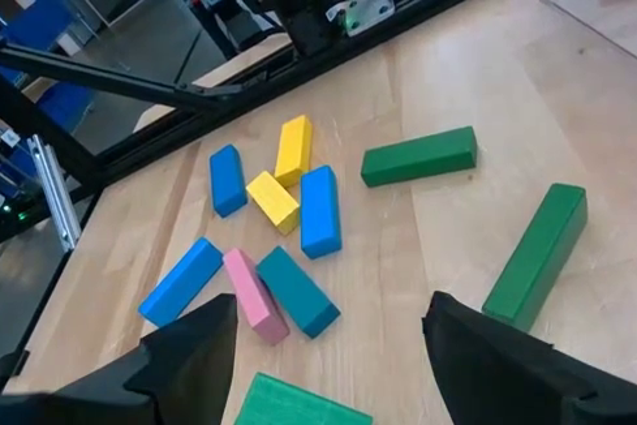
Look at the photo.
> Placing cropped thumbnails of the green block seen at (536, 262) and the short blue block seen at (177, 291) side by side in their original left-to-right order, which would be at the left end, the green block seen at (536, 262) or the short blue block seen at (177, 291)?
the short blue block
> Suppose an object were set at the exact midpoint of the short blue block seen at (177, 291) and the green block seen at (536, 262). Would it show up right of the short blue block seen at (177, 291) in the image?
yes
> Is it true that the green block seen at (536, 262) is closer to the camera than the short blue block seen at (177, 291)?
yes
